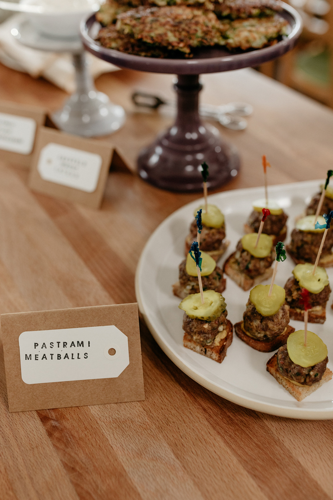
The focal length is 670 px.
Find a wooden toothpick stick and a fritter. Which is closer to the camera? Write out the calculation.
Wooden toothpick stick: at (198, 263), depth ≈ 49.8 cm
Fritter: at (172, 27), depth ≈ 59.1 cm
Compare the depths: 49.8 < 59.1
Closer: wooden toothpick stick
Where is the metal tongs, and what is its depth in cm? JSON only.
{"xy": [205, 110], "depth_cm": 81.8}
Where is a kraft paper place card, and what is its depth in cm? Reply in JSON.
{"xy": [70, 167], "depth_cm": 67.4}
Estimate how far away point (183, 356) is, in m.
0.517
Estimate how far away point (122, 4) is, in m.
0.661
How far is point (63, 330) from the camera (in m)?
0.505
